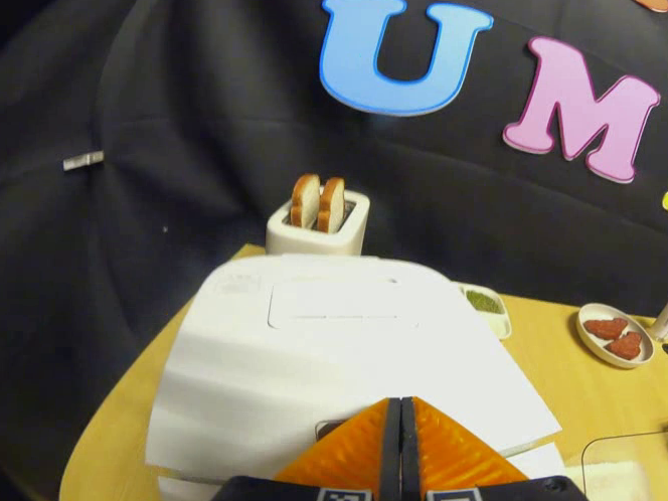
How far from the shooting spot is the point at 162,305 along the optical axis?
77.9cm

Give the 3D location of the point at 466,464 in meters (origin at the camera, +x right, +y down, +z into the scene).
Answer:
(0.041, 0.083, 0.079)

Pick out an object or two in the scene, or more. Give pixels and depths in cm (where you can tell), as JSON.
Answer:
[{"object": "clear rice box", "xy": [640, 485]}, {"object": "white rice cooker", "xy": [333, 349], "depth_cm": 19.4}, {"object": "toaster", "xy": [319, 244], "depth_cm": 40.6}]

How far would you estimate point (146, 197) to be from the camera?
0.661 meters

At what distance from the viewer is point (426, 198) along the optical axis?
0.622m

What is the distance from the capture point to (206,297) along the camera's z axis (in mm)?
241

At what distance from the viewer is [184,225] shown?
705 millimetres

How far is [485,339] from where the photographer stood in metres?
0.202

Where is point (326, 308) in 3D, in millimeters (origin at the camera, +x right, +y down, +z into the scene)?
(-6, 48, 235)

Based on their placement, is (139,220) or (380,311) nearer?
(380,311)

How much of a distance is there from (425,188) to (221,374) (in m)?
0.555

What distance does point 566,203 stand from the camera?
0.554m

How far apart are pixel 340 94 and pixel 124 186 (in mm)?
544

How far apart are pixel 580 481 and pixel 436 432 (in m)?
0.349

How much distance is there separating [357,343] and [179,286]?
71.2 cm

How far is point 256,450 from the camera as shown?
4.92 inches

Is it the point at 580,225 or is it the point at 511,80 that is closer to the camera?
the point at 511,80
